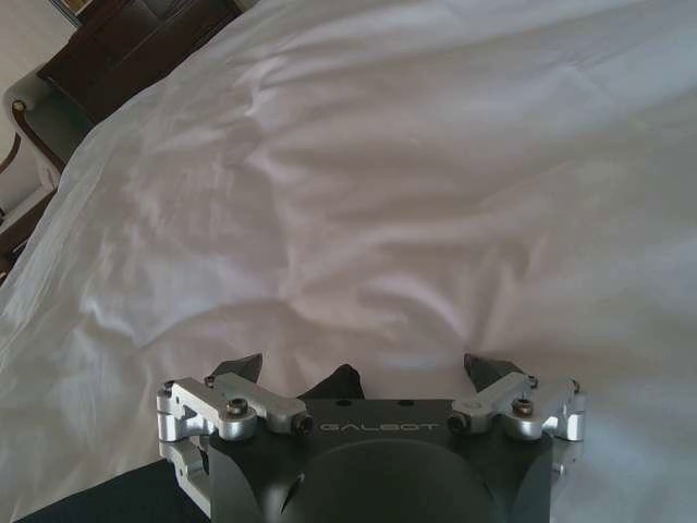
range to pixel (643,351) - 17.0 cm
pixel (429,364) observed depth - 22.3 cm
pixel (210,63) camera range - 95.1 cm
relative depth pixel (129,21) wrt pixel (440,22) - 197.1 cm
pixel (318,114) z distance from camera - 44.5 cm
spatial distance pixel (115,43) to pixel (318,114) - 263.0 cm
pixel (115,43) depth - 243.9 cm
